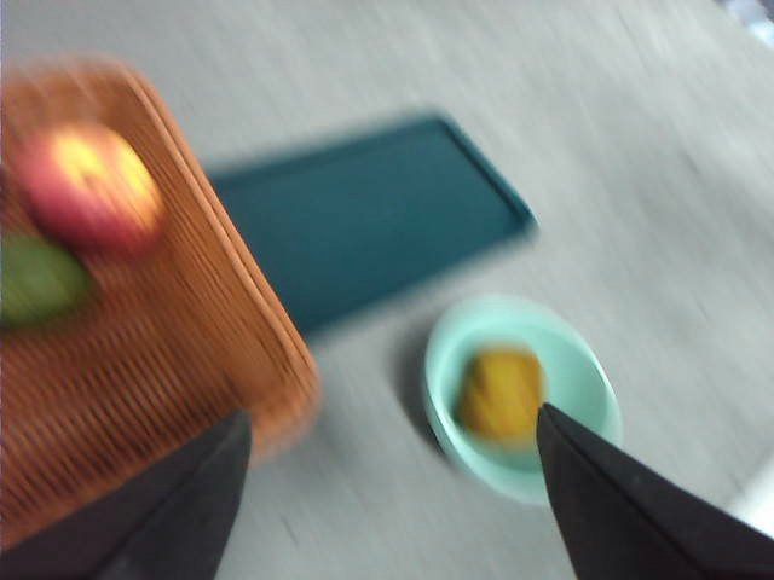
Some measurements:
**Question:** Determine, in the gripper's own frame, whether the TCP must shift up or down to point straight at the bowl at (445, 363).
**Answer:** Down

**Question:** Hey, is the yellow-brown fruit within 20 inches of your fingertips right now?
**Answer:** Yes

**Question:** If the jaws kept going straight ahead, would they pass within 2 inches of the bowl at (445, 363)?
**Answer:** No

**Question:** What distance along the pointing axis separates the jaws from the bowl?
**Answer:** Approx. 8.4 inches

